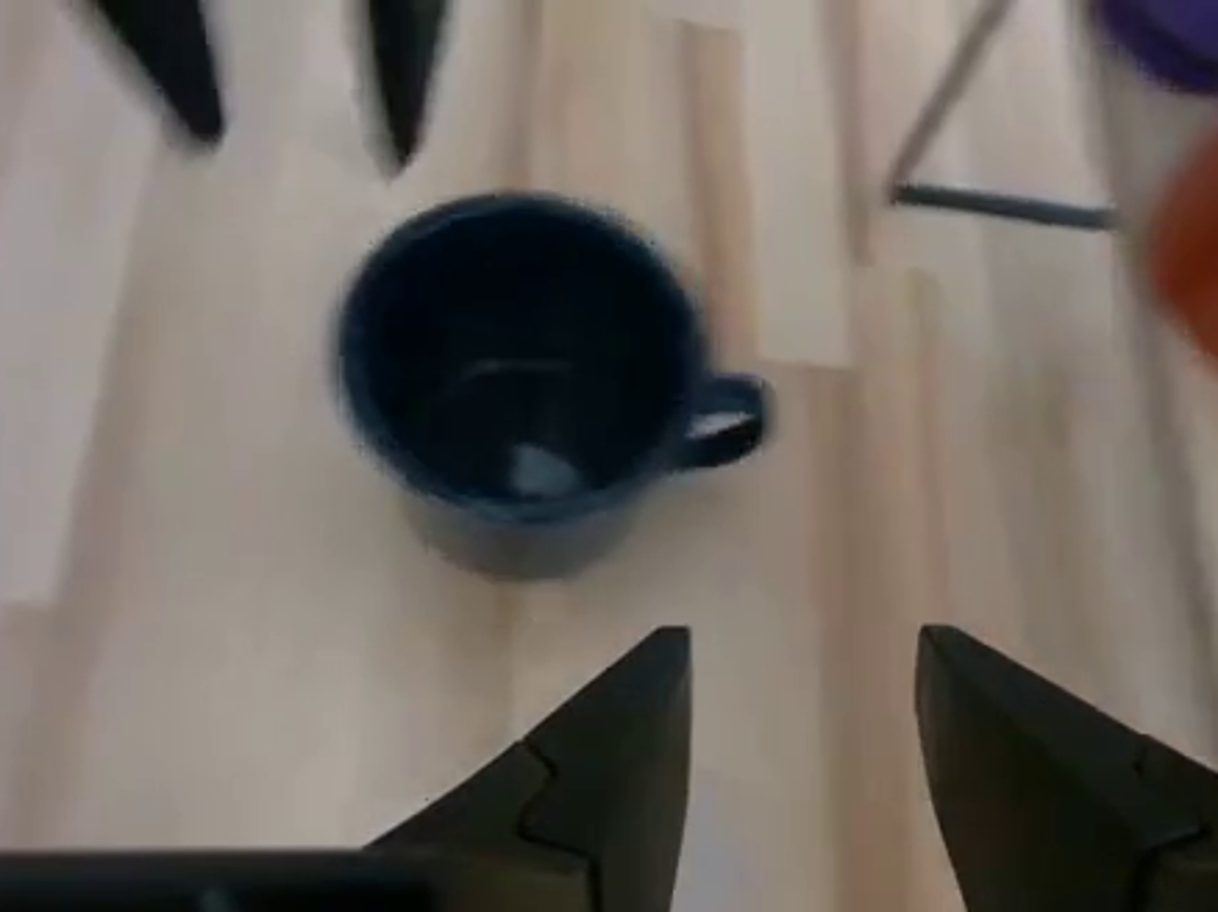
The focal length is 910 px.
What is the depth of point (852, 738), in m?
0.328
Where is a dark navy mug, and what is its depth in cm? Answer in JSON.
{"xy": [538, 399], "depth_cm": 33.9}
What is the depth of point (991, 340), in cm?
39.9
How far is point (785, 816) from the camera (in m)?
0.314
